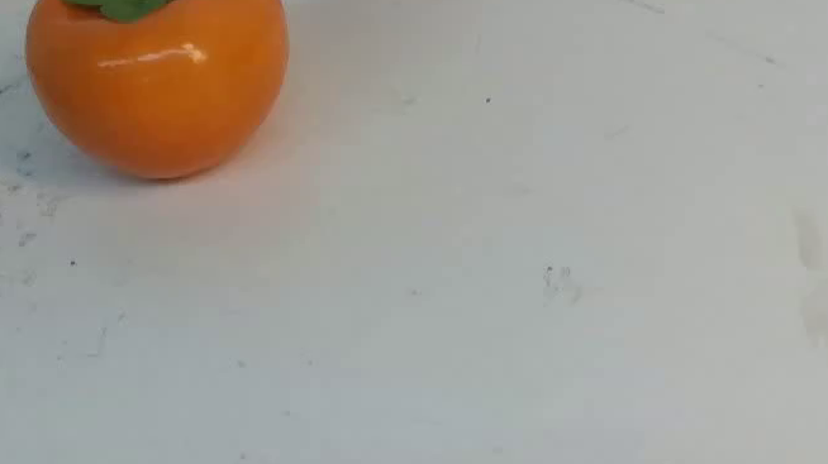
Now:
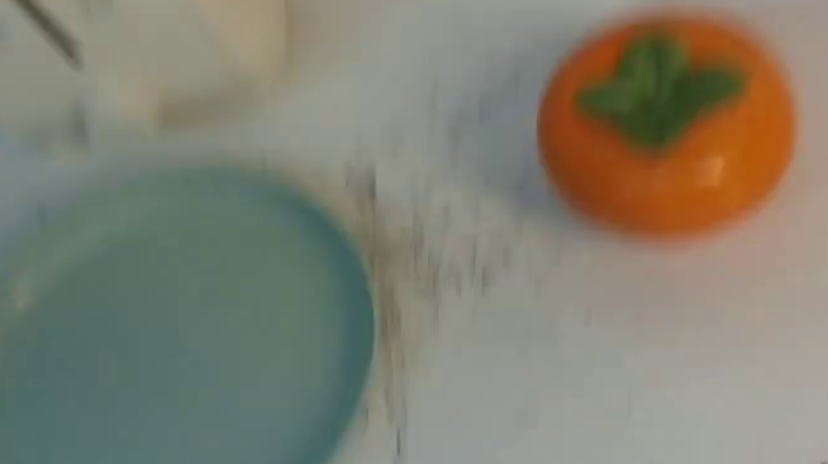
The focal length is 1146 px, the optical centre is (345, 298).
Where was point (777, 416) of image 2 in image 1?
[265, 314]
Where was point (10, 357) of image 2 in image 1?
out of view
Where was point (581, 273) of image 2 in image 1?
[75, 216]
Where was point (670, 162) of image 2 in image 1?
[150, 38]
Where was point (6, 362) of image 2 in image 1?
out of view
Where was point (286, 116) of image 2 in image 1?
out of view
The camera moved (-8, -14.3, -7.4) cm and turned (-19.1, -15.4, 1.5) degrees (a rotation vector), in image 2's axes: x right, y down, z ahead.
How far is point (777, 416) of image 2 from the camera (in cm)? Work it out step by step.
Match in image 1: (265, 314)
Lens distortion: small
Without the rotation = (265, 314) rotated by (19.1, 15.4, -1.5) degrees = (578, -89)
Disparity in y = -89 - 416 = -505 px
Pixels from centre = -89 - 298 = -387 px
Depth = (focal length * move down - pixels from centre * move ahead) / disparity = (1146 * (-14.3) - (-387) * (-7.4)) / (-505) = (-16387.8 - 2863.8) / (-505) = -19251.6 / (-505) = 38.1 cm
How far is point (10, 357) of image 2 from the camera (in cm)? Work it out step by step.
Match in image 1: out of view, so can't triangulate
Depth ~ 48.4 cm
